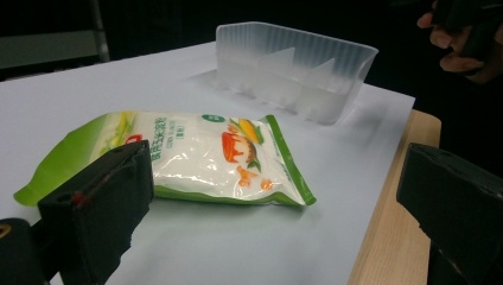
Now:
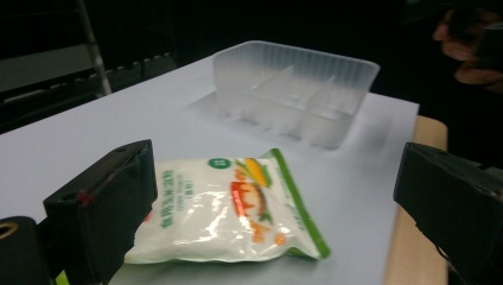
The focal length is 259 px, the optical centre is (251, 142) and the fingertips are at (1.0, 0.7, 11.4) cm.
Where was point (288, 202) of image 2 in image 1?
[279, 159]
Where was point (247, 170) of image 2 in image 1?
[240, 127]
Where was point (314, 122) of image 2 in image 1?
[311, 97]
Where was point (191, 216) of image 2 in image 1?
[180, 154]
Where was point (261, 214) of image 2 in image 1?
[250, 161]
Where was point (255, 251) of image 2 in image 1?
[240, 191]
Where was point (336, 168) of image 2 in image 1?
[330, 141]
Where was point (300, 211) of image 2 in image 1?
[289, 169]
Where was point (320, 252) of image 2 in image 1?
[306, 200]
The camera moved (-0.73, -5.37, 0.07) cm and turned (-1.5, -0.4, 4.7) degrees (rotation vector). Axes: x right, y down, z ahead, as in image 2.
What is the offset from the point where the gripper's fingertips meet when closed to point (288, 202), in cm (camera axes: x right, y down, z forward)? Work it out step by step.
Same point in image 1: (279, 159)
Lens distortion: small
With the camera's turn undone = (279, 159) rotated by (1.5, 0.4, -4.7) degrees = (282, 150)
Disparity in y = 150 − 202 = -52 px
Pixels from centre = 150 − 142 = 8 px
Depth = (focal length × move down − pixels from centre × move ahead) / disparity = (259 × (-5.37) − 8 × 0.07) / (-52) = (-1390.83 − 0.56) / (-52) = -1391.39 / (-52) = 26.8 cm
Right of the camera = (x − centre x) × depth / focal length = (288 − 251) × 26.8 / 259 = 3.8 cm
Down from the camera = (y − centre y) × depth / focal length = (202 − 142) × 26.8 / 259 = 6.2 cm
From the fingertips = (right, down, depth) − fingertips = (3.8, 6.2, 26.8) − (1.0, 0.7, 11.4) = (2.8, 5.5, 15.4) cm
Between the fingers? no
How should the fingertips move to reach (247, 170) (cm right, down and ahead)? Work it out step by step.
Same point in image 1: (240, 127)
Lens distortion: small
With the camera's turn undone = (240, 127) rotated by (1.5, 0.4, -4.7) degrees = (240, 121)
Disparity in y = 121 − 170 = -49 px
Pixels from centre = 121 − 142 = -21 px
Depth = (focal length × move down − pixels from centre × move ahead) / disparity = (259 × (-5.37) − (-21) × 0.07) / (-49) = (-1390.83 − (-1.47)) / (-49) = -1389.36 / (-49) = 28.4 cm
Right of the camera = (x − centre x) × depth / focal length = (247 − 251) × 28.4 / 259 = -0.4 cm
Down from the camera = (y − centre y) × depth / focal length = (170 − 142) × 28.4 / 259 = 3.1 cm
From the fingertips = (right, down, depth) − fingertips = (-0.4, 3.1, 28.4) − (1.0, 0.7, 11.4) = (-1.4, 2.4, 17.0) cm
Between the fingers? no
